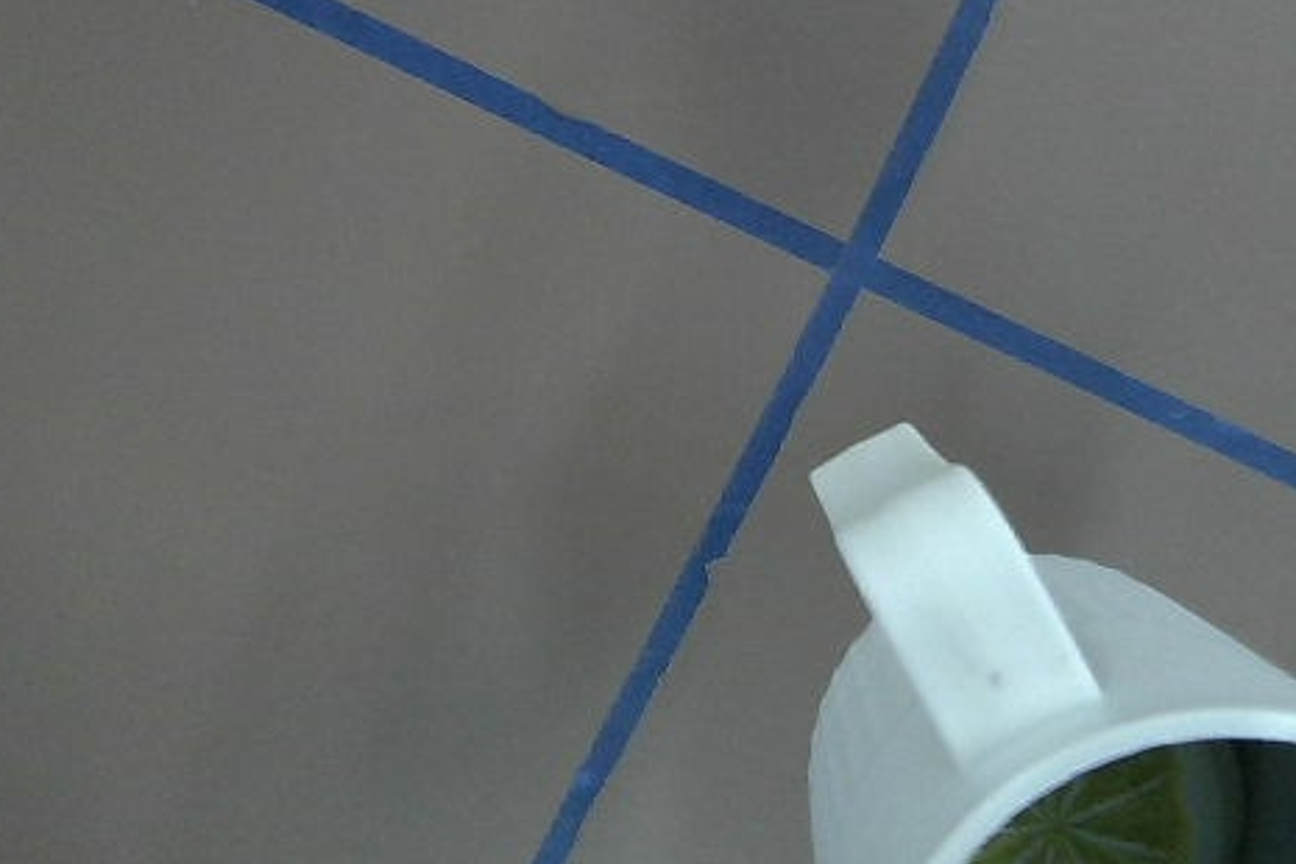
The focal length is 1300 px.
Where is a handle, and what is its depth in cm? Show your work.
Pixel: (982, 648)
Endpoints: (877, 625), (1022, 546)
Size in the image = sqrt((1022 - 877)**2 + (625 - 546)**2) = 165 px
True size ~ 2.1 cm
Distance from the camera = focal length * true size / size in the image = 1300 * 2.1 / 165 = 16.5 cm
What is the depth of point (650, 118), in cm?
36.7
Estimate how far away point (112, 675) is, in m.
0.397
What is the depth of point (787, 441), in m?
0.388
